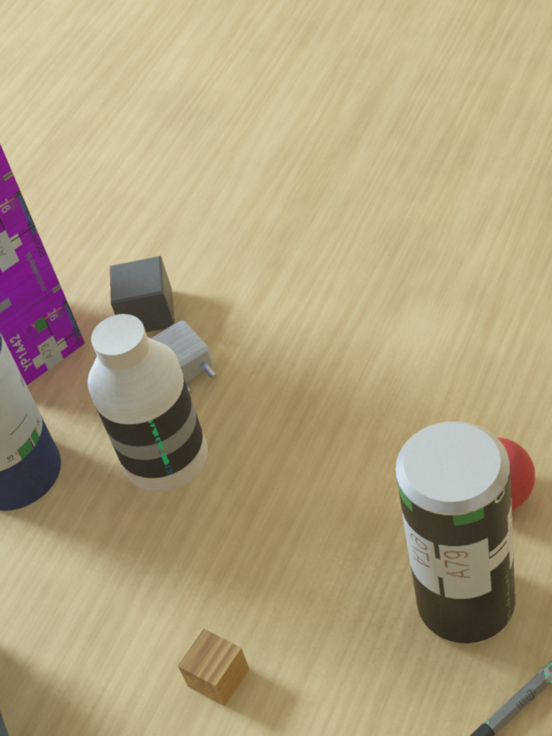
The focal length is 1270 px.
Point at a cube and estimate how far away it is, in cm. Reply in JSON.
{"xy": [143, 292], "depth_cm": 83.8}
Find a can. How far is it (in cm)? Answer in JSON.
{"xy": [458, 530], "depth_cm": 59.0}
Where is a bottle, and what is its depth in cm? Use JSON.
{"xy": [145, 406], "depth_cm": 71.5}
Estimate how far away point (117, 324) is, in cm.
71.1
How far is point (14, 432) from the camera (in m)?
0.743
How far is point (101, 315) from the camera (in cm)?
88.2
